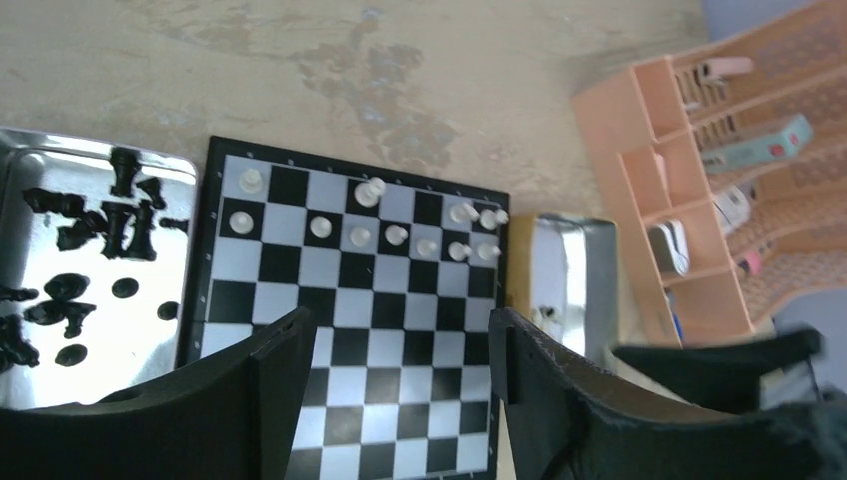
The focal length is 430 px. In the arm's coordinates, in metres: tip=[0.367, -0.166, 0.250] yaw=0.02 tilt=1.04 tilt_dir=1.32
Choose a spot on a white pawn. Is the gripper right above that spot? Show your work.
White pawn: at (369, 190)
Where the gripper would land: (304, 310)
Gap right in the image: about 0.046 m
Gap up in the image: about 0.102 m
Image right, in the arm's axes = (cos(yaw), sin(yaw)) = (cos(0.02), sin(0.02)) = (1.000, 0.020)
Image up, in the arm's axes = (-sin(yaw), cos(yaw)) = (-0.020, 1.000)
Move = gap right * image right + gap up * image up = 0.046 * (1.000, 0.020) + 0.102 * (-0.020, 1.000) = (0.044, 0.103) m
Target = tip + move = (0.367, -0.166) + (0.044, 0.103) = (0.411, -0.063) m
Length of the move = sqrt(0.044^2 + 0.103^2) = 0.112 m
Lined up (within 0.02 m)? 0.112 >= 0.02, so no
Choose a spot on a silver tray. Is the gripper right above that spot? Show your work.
Silver tray: at (54, 162)
Where the gripper would land: (304, 310)
Gap right in the image: about -0.174 m
Gap up in the image: about 0.102 m
Image right, in the arm's axes = (cos(yaw), sin(yaw)) = (cos(0.02), sin(0.02)) = (1.000, 0.020)
Image up, in the arm's axes = (-sin(yaw), cos(yaw)) = (-0.020, 1.000)
Move = gap right * image right + gap up * image up = -0.174 * (1.000, 0.020) + 0.102 * (-0.020, 1.000) = (-0.176, 0.099) m
Target = tip + move = (0.367, -0.166) + (-0.176, 0.099) = (0.191, -0.067) m
Length of the move = sqrt((-0.176)^2 + 0.099^2) = 0.202 m
Lined up (within 0.02 m)? 0.202 >= 0.02, so no
